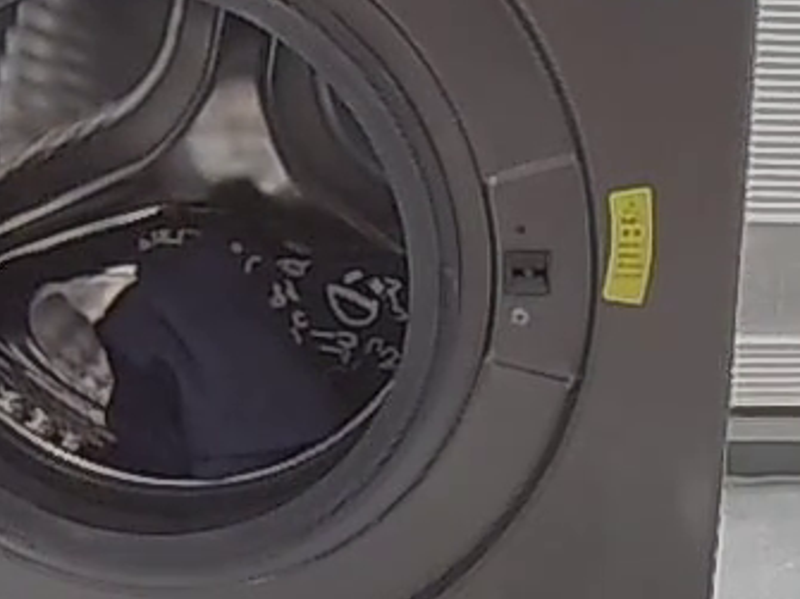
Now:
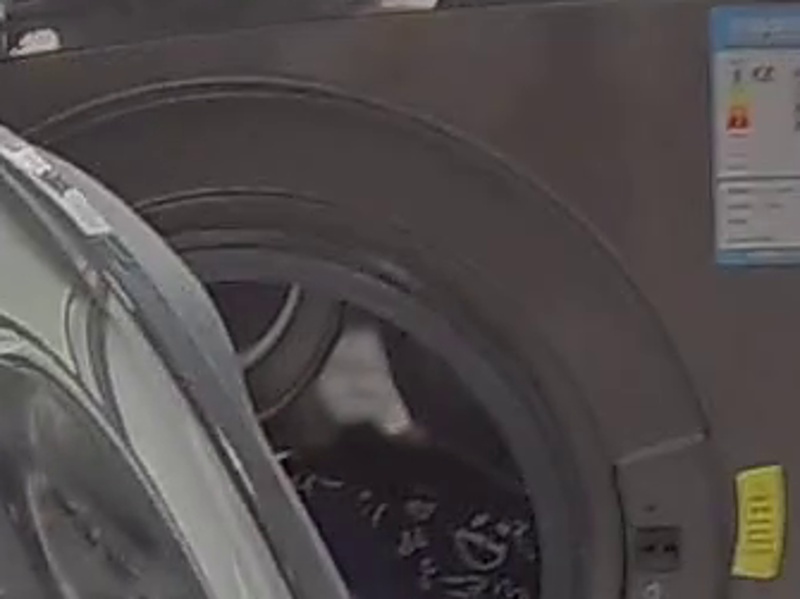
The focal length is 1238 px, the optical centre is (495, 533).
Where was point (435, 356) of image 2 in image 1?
[305, 66]
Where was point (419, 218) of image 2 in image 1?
out of view
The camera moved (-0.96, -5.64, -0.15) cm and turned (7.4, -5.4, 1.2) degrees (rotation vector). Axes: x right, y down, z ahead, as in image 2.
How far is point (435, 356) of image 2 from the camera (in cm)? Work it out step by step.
Same point in image 1: (305, 66)
Lens distortion: too large to triangulate
Depth: about 57.2 cm
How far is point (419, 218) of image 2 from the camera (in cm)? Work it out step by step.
Same point in image 1: out of view, so can't triangulate
Depth: about 53.0 cm
